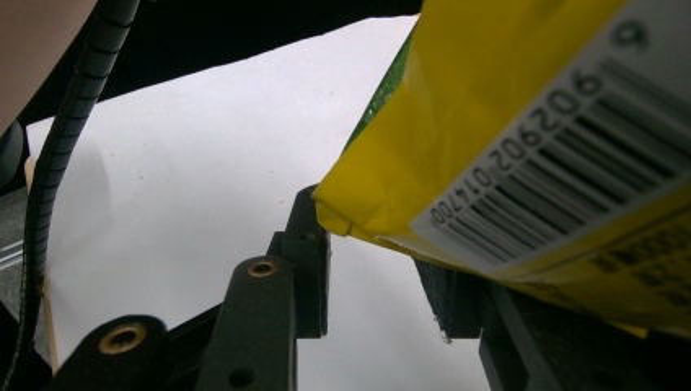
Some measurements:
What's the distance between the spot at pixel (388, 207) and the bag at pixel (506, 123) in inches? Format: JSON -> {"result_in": 1.1}
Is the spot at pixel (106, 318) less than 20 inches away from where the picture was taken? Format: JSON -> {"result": true}
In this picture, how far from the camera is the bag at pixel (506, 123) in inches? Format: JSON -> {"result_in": 1.6}
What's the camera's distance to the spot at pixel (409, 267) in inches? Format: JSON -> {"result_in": 8.6}
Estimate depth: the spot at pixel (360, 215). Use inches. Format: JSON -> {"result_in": 2.8}
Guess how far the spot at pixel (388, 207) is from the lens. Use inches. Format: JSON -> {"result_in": 2.5}
